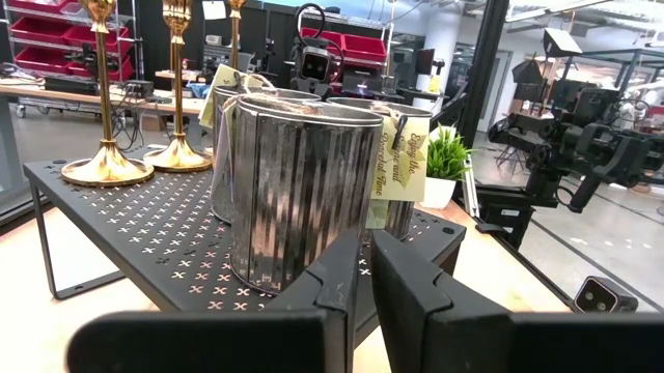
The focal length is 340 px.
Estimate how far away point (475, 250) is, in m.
0.56
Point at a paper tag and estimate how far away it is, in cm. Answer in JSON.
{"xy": [399, 177], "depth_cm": 20.7}
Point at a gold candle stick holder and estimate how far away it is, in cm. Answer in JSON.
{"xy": [109, 170], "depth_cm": 27.2}
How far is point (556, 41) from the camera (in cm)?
378.0
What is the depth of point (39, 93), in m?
1.76
